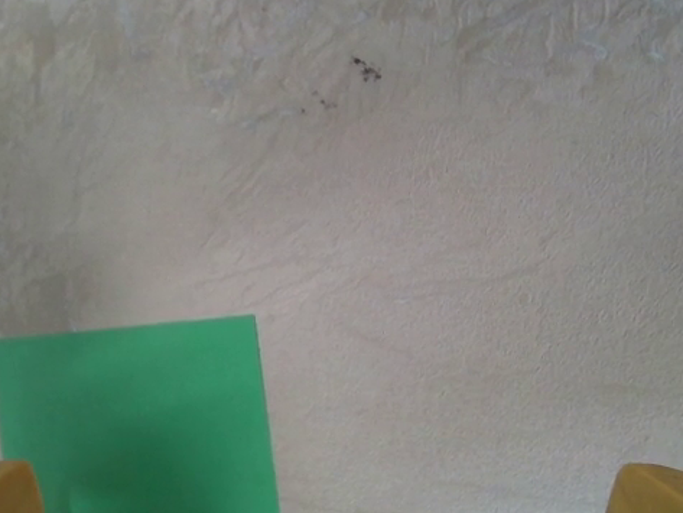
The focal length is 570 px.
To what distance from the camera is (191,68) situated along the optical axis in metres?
0.217

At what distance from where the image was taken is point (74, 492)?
268 millimetres

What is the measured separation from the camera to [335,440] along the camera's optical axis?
18.9 centimetres

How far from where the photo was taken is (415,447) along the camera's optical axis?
174mm

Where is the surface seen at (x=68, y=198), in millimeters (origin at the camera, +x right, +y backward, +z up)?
(-127, -261, 27)

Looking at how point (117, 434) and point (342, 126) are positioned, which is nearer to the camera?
point (342, 126)

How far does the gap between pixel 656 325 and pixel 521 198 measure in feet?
0.150

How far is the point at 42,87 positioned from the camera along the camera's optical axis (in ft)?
0.878

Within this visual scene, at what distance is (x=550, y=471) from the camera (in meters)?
0.153

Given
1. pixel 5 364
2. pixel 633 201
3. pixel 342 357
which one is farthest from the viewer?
pixel 5 364

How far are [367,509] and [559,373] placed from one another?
7.8 cm

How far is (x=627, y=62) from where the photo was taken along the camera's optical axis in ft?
0.466

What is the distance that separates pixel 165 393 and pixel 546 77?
18.2 centimetres

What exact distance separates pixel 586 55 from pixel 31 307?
10.56 inches

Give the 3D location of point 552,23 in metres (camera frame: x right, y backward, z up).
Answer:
(0.054, -0.151, 0.060)

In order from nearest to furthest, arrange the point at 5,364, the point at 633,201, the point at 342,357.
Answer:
the point at 633,201
the point at 342,357
the point at 5,364

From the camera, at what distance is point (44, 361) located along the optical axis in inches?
10.91

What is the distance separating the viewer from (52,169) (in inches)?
10.49

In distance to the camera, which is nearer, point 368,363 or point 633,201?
point 633,201

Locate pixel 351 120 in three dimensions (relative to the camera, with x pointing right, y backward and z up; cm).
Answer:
(0.3, -18.2, 4.3)

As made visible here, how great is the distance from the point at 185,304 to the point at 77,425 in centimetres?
9.9

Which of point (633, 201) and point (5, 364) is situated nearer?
point (633, 201)

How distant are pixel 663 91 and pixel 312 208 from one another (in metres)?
0.103
